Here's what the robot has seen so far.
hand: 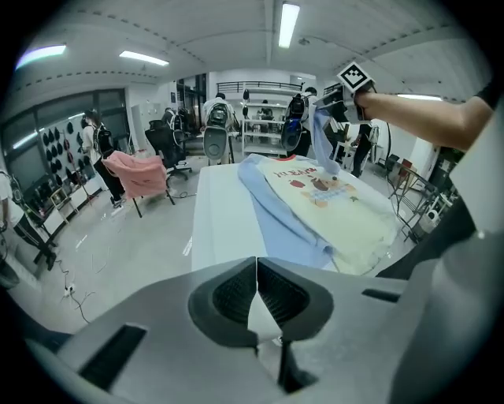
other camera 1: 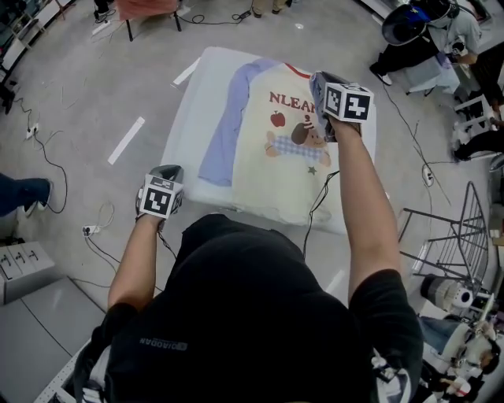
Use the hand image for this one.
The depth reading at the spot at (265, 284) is 8.7 cm.
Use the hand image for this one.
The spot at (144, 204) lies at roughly 141.9 cm from the camera.
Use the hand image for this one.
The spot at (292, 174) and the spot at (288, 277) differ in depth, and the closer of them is the spot at (288, 277).
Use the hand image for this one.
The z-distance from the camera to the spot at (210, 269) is 7.6 cm.
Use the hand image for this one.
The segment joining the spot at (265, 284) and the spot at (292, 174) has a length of 46.4 cm.
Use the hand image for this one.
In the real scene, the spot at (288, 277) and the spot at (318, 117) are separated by 43.7 cm, point to point.
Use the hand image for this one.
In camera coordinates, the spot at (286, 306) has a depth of 6.6 cm.
